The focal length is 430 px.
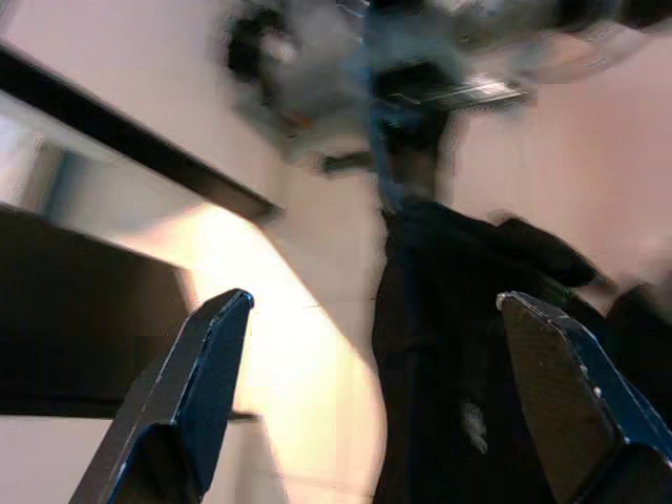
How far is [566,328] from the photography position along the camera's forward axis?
0.275 feet

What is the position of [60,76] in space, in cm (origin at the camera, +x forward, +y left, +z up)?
(99.0, 64.4, 40.6)

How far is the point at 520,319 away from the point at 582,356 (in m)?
0.026

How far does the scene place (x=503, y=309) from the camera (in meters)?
0.116

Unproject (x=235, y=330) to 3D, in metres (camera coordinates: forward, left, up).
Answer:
(0.095, 0.022, -0.018)

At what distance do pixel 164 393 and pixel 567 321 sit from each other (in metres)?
0.080

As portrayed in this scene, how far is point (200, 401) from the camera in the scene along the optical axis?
0.074 m

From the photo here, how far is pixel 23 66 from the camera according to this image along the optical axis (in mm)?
964

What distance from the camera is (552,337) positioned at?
0.280 feet

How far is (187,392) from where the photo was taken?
0.231 feet

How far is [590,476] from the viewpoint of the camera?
0.242 feet

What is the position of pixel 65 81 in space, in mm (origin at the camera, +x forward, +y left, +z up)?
(995, 635, 396)

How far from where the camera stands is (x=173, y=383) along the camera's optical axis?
7.2 cm

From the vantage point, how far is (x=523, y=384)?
98 millimetres

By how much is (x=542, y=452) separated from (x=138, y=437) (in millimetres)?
79
